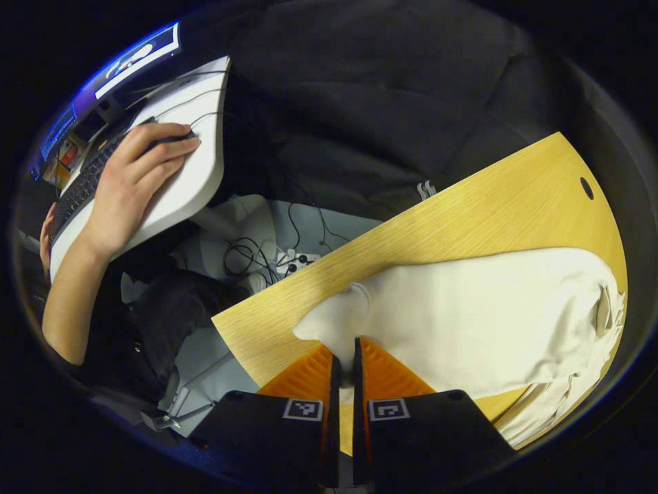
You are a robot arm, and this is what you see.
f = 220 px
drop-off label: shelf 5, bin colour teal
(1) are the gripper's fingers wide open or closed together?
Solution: they're nearly closed together, pinching the pale fabric.
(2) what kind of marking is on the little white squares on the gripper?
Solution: black-and-white square tag patterns
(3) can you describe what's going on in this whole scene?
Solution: a gripper with orange fingers is holding the end of a pale piece of fabric laid out on a wooden table. off to the left, someone has their hand on a white desk with a keyboard and a lit screen. there are loose cables on the floor between the two, and a dark cloth-like backdrop behind.
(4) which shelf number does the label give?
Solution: shelf 5
(5) i need the depth for the pale wooden table located at (x=462, y=213)
In cm, please. A rough figure will do. Return JSON.
Solution: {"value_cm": 17}
(6) Looking at this photo, what's the depth of the spot at (x=459, y=337), in cm? A rough figure will do. Return JSON.
Solution: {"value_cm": 14}
(7) How far from the spot at (x=404, y=266) is the pale wooden table located at (x=462, y=213), in cm? A rough figure will do. Return JSON.
Solution: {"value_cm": 9}
(8) Which of the spot at (x=437, y=339) and the spot at (x=524, y=184) is at the greater distance from the camera? Return JSON.
Solution: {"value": "spot at (x=524, y=184)"}
